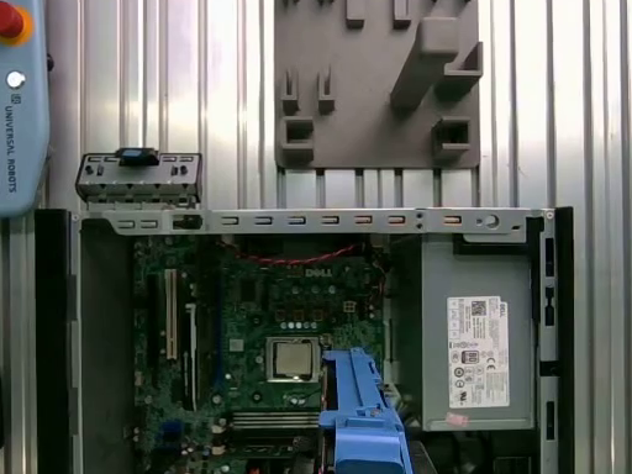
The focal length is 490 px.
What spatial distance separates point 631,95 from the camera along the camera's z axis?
0.508 m

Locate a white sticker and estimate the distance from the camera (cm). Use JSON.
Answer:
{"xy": [479, 352], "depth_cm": 33.2}

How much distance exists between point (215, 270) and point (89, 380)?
0.153 m

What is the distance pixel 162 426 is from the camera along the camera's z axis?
1.516 feet

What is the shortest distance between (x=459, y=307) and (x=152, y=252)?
11.68 inches

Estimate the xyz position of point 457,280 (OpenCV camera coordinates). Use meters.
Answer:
(0.098, 0.031, 0.335)

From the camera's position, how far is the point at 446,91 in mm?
494

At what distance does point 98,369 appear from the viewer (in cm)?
36.2

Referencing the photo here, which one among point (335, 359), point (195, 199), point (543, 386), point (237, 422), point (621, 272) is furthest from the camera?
point (621, 272)

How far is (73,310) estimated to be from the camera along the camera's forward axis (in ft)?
1.067

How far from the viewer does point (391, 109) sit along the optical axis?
1.626 ft

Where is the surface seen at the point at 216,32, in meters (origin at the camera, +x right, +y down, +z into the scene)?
(-0.101, -0.207, 0.510)

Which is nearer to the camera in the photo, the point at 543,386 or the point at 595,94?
the point at 543,386

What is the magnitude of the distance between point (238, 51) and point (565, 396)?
430mm

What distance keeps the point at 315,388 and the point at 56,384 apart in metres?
0.232

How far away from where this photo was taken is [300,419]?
18.21 inches

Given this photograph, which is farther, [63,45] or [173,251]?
[63,45]

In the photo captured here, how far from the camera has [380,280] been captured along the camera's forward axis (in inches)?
18.63
